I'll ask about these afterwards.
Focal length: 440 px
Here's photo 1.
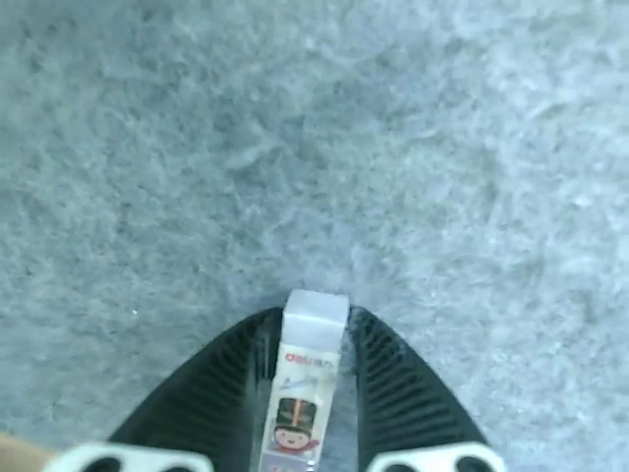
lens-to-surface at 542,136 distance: 10 centimeters.
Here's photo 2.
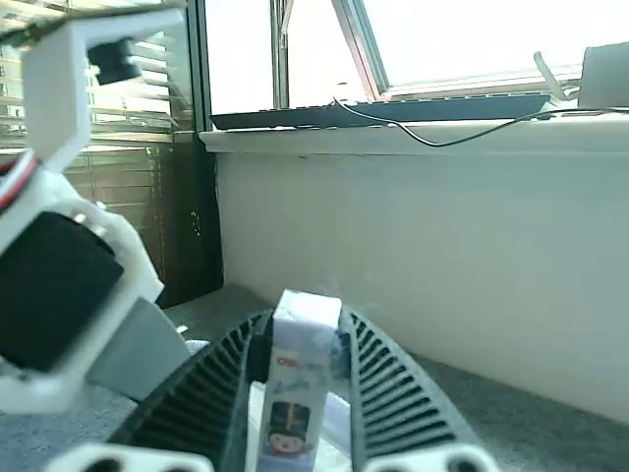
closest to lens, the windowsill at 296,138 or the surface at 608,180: The surface at 608,180.
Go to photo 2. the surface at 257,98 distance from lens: 79 centimeters.
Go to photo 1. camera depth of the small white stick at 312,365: 11 centimeters.
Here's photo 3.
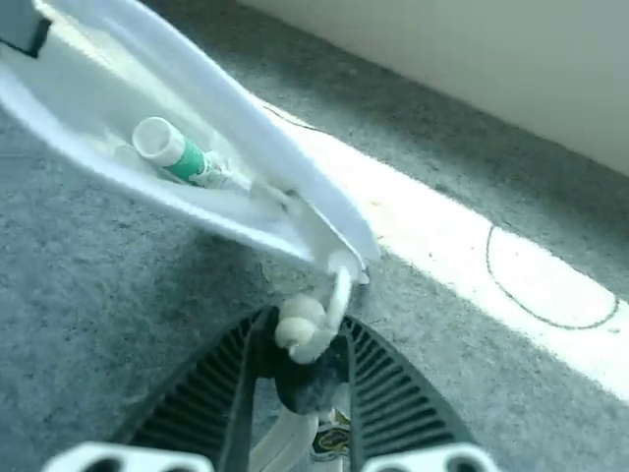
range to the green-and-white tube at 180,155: 21 centimeters.
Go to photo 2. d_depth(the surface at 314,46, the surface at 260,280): 13 centimeters.
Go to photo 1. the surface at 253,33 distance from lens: 10 centimeters.
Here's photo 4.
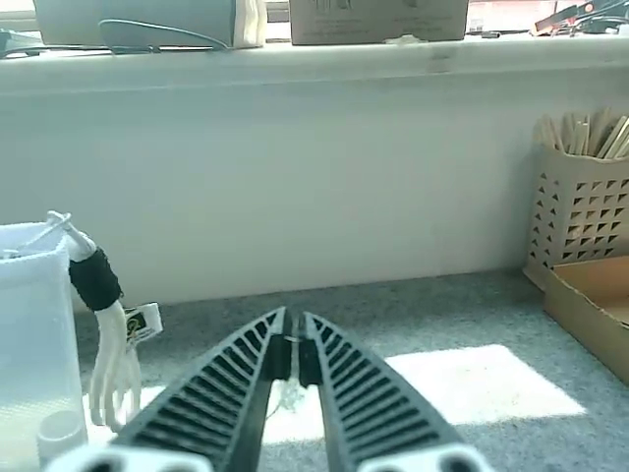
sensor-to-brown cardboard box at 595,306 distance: 41 centimeters.
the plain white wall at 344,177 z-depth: 49 centimeters.
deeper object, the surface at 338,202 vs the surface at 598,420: The surface at 338,202.
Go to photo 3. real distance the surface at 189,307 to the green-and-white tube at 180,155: 10 centimeters.
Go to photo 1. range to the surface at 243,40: 10 centimeters.
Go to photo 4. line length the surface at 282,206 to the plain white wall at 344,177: 8 centimeters.
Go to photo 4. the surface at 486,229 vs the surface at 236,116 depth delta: 10 centimeters.
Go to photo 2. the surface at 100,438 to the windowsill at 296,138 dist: 39 centimeters.
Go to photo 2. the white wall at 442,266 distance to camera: 50 centimeters.
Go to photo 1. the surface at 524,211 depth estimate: 11 centimeters.
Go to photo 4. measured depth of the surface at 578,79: 48 centimeters.
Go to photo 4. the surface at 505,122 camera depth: 49 centimeters.
